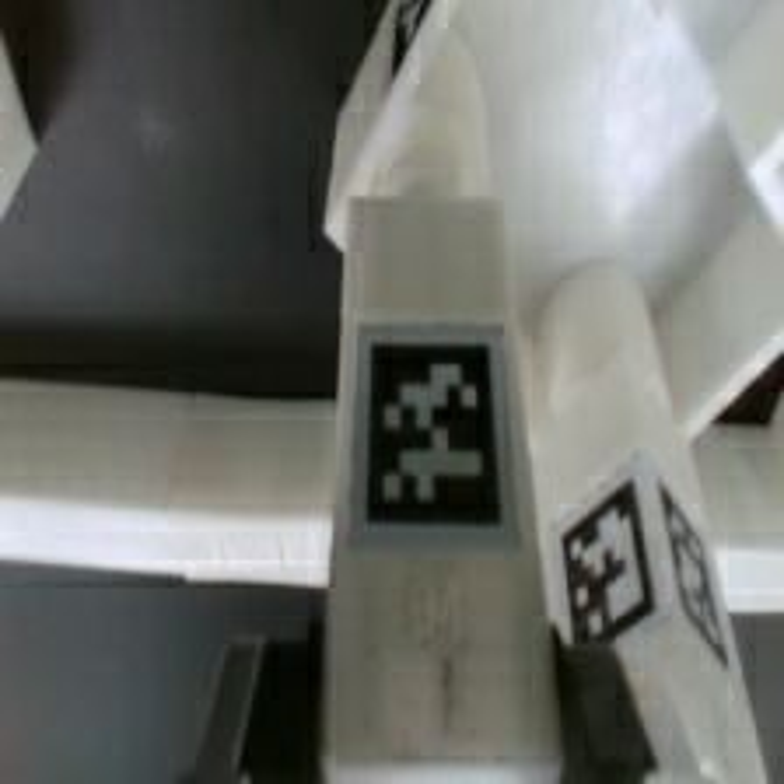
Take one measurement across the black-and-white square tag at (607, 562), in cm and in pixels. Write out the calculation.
Real size ≈ 1.8 cm
Edges: (566, 569), (646, 557)
Size in the image = √((646 - 566)² + (569 - 557)²) = 81 px
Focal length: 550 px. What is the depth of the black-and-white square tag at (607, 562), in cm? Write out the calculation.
Distance from the camera = focal length × real size / size in the image = 550 × 1.8 / 81 = 12.2 cm
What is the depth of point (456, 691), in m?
0.068
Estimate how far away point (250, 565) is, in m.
0.188
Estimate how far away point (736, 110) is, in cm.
12.9
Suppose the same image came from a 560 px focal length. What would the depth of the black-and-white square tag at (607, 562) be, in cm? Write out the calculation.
Distance from the camera = focal length × real size / size in the image = 560 × 1.8 / 81 = 12.4 cm
